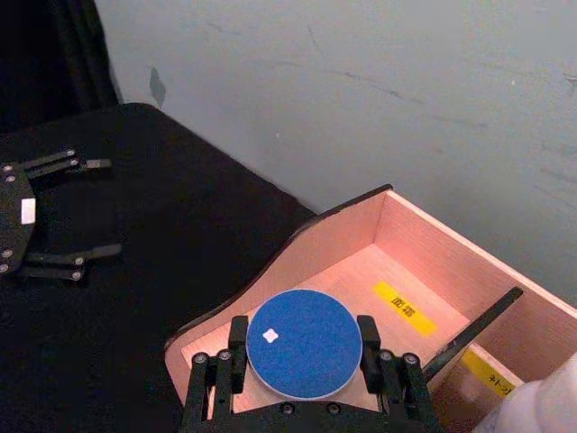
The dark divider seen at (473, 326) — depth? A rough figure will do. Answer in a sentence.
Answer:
The depth of the dark divider seen at (473, 326) is 184 millimetres.
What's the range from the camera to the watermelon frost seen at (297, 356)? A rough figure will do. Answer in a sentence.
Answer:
Relative to the camera, the watermelon frost seen at (297, 356) sits at a depth of 144 millimetres.
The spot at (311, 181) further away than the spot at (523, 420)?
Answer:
Yes.
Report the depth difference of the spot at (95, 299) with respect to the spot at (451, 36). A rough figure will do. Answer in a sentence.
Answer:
The extra depth of the spot at (95, 299) over the spot at (451, 36) is 98 millimetres.
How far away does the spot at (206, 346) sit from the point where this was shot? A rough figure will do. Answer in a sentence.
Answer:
In this image, the depth of the spot at (206, 346) is roughly 224 millimetres.
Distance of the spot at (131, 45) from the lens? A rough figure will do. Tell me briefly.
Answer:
The depth of the spot at (131, 45) is 671 millimetres.
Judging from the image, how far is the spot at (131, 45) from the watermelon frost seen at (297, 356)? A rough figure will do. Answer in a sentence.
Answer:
The direct distance between the spot at (131, 45) and the watermelon frost seen at (297, 356) works out to 718 millimetres.
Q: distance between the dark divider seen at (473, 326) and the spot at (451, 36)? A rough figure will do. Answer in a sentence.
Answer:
The real-world distance between the dark divider seen at (473, 326) and the spot at (451, 36) is approximately 199 millimetres.
